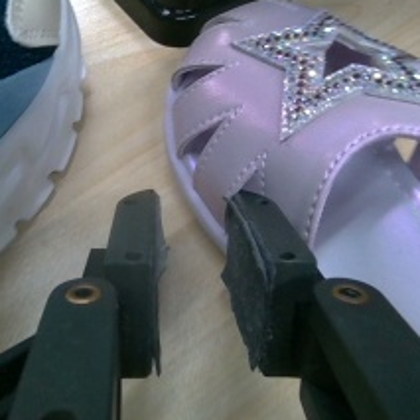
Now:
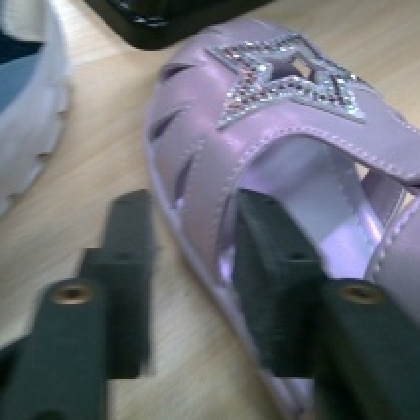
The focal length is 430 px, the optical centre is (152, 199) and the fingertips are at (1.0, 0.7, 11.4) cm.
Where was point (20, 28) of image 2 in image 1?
[28, 31]
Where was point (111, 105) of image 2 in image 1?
[134, 111]
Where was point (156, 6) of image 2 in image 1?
out of view
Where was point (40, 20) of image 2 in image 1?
[52, 19]
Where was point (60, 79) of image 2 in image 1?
[74, 85]
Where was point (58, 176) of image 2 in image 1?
[74, 195]
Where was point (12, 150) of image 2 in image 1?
[20, 173]
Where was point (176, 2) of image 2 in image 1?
out of view
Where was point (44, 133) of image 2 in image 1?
[56, 148]
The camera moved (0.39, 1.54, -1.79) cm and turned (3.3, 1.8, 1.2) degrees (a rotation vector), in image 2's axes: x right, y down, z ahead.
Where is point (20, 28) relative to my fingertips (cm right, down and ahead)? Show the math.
Match in image 1: (28, 31)
Lens distortion: small
Corrected for the turn = (28, 31) rotated by (-3.3, -1.8, -1.2) degrees = (13, 60)
Parallax in y = 60 - 28 = 32 px
Pixels from centre = 60 - 199 = -139 px
Depth = (focal length * move down - pixels from centre * move ahead) / parallax = (430 * 1.54 - (-139) * (-1.79)) / 32 = (662.2 - 248.81) / 32 = 413.39 / 32 = 12.9 cm
Right of the camera = (x - centre x) * depth / focal length = (20 - 152) * 12.9 / 430 = -4.0 cm
Down from the camera = (y - centre y) * depth / focal length = (28 - 199) * 12.9 / 430 = -5.1 cm
Offset = (right, down, depth) - fingertips = (-4.0, -5.1, 12.9) - (1.0, 0.7, 11.4) = (-5.0, -5.8, 1.5) cm
Between the fingers? no
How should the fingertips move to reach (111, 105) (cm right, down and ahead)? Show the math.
Match in image 1: (134, 111)
Lens distortion: small
Corrected for the turn = (134, 111) rotated by (-3.3, -1.8, -1.2) degrees = (119, 137)
Parallax in y = 137 - 105 = 32 px
Pixels from centre = 137 - 199 = -62 px
Depth = (focal length * move down - pixels from centre * move ahead) / parallax = (430 * 1.54 - (-62) * (-1.79)) / 32 = (662.2 - 110.98) / 32 = 551.22 / 32 = 17.2 cm
Right of the camera = (x - centre x) * depth / focal length = (111 - 152) * 17.2 / 430 = -1.6 cm
Down from the camera = (y - centre y) * depth / focal length = (105 - 199) * 17.2 / 430 = -3.8 cm
Offset = (right, down, depth) - fingertips = (-1.6, -3.8, 17.2) - (1.0, 0.7, 11.4) = (-2.6, -4.5, 5.8) cm
Between the fingers? no
